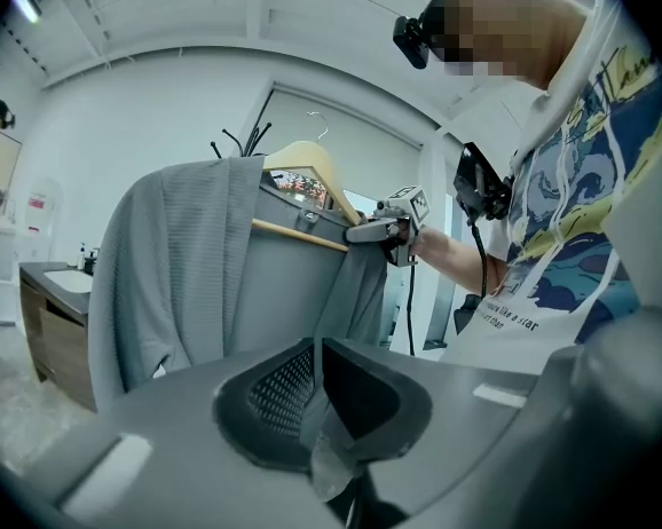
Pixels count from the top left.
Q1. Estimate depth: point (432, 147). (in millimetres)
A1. 1379 millimetres

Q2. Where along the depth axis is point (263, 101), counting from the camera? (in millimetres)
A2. 1005 millimetres

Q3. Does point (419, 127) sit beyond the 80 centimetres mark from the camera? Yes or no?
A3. yes

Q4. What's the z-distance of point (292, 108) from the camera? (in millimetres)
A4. 1103 millimetres

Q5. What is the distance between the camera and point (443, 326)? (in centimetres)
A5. 193.2 centimetres

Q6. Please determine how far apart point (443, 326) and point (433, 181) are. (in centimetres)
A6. 170.5 centimetres

